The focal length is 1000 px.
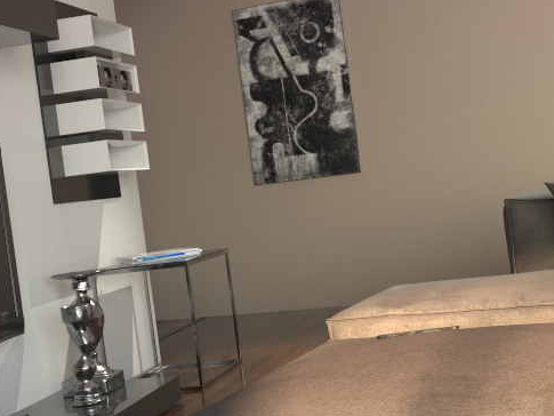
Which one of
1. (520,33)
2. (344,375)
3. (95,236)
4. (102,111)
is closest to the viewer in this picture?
(344,375)

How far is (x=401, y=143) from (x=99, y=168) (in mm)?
2469

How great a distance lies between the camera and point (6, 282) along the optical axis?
3.64 m

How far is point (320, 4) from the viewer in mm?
6445

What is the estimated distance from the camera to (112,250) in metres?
4.87

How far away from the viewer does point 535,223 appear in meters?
3.70

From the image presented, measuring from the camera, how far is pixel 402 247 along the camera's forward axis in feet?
20.9

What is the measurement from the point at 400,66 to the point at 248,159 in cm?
121

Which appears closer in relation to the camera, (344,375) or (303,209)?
(344,375)

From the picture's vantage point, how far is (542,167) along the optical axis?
236 inches

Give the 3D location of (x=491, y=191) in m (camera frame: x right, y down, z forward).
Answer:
(1.33, -0.10, 6.12)

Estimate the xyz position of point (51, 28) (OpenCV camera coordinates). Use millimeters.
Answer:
(-800, -643, 3671)

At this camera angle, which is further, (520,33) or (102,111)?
(520,33)

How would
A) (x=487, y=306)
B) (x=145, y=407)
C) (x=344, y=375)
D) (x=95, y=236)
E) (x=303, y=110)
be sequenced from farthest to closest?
(x=303, y=110)
(x=95, y=236)
(x=145, y=407)
(x=487, y=306)
(x=344, y=375)

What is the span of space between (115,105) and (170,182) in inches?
90.8

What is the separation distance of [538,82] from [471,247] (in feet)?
3.58

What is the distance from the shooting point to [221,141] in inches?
269

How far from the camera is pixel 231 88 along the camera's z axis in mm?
6775

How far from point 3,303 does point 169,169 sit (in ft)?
11.3

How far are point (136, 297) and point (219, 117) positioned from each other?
2059mm

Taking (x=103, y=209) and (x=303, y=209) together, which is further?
(x=303, y=209)

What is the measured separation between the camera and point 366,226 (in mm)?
6461

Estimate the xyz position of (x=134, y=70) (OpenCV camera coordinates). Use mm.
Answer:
(-671, -652, 4836)
